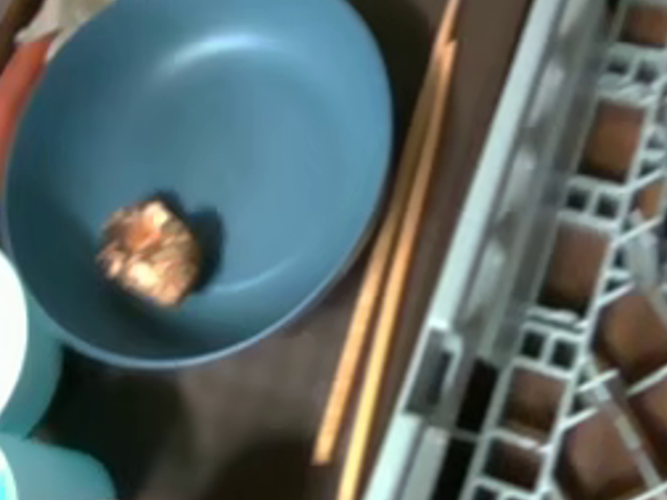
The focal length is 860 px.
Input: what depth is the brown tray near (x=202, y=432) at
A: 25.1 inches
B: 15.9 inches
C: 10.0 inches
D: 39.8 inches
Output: B
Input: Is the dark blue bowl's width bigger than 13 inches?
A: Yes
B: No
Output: B
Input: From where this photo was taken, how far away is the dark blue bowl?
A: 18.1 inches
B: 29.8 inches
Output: A
